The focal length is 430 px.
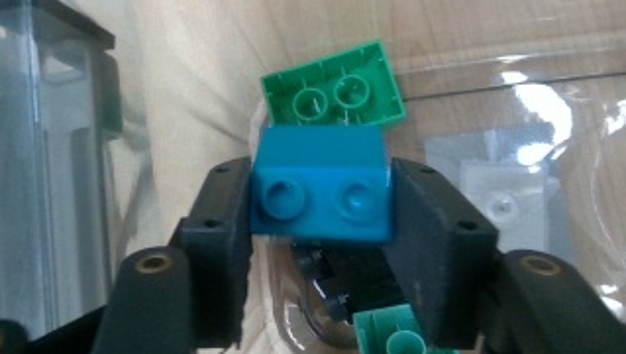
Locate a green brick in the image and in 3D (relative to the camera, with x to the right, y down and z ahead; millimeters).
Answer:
[334, 87], at (8, -34, 164)

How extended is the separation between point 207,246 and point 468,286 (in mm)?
46

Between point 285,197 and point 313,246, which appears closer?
point 285,197

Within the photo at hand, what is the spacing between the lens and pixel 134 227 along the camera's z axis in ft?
0.62

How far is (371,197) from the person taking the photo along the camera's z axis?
0.326 feet

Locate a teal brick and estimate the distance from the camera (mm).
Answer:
(407, 353), 147 mm

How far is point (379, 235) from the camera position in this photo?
3.97 inches

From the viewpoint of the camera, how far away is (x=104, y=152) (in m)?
0.08

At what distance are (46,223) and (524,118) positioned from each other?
0.18m

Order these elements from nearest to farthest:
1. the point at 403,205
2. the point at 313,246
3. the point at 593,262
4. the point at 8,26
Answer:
1. the point at 8,26
2. the point at 403,205
3. the point at 313,246
4. the point at 593,262

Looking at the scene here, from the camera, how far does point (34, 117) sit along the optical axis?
7.1 cm

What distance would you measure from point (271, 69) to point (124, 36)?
74mm

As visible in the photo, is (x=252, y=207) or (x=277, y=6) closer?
(x=252, y=207)

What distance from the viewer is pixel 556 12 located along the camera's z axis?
0.19 metres

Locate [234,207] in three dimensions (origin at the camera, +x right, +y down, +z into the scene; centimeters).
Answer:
(-1.5, 0.6, 8.1)

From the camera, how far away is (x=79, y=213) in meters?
0.08

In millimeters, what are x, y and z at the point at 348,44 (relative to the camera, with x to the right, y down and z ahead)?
(15, -58, 189)

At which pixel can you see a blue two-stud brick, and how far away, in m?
(324, 197), 0.099 m

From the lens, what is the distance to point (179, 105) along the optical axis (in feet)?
0.63

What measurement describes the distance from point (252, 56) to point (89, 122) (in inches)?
4.76
